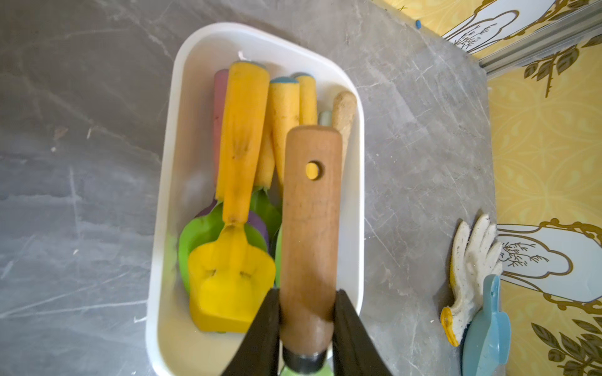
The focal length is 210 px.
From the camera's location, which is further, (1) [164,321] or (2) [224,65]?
(2) [224,65]

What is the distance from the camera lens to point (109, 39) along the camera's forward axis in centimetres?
17.5

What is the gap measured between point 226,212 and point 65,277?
0.131m

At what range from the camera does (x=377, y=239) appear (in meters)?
0.291

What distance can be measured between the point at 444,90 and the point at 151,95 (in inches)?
18.39

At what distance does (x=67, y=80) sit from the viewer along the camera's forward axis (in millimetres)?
161

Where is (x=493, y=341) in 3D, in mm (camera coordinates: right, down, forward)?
(346, 270, 378)

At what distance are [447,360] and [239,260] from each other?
405mm

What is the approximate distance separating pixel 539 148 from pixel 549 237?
0.572 feet

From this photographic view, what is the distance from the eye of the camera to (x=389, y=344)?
287mm

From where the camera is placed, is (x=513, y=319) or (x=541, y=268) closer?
(x=541, y=268)

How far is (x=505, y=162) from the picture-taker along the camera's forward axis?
49.3 cm

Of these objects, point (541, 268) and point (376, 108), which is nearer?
point (376, 108)

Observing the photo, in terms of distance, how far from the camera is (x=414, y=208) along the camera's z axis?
33.3 cm

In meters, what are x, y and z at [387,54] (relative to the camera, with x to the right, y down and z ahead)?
(0.137, -0.191, 0.334)

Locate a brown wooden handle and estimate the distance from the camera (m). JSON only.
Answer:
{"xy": [309, 211], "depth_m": 0.074}

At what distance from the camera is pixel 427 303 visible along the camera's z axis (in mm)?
328

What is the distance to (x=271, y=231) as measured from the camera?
18.8cm
